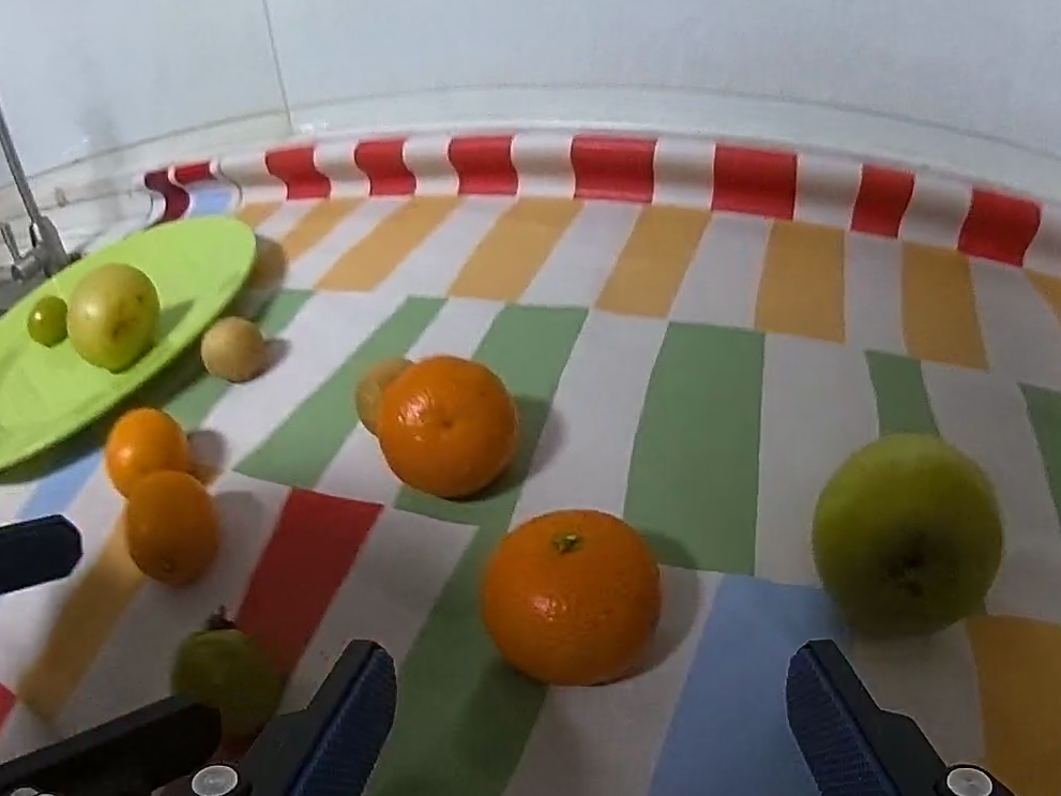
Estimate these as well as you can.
1. If an object sitting exactly at the photo's centre swapped places with the green apple seen at [905, 521], which way would the green apple seen at [905, 521] move, right or left?
left
2. Seen from the camera, does reaching the large orange seen at [572, 583] from its left put the hand between the green apple seen at [905, 521] and the large orange seen at [572, 583]?
no
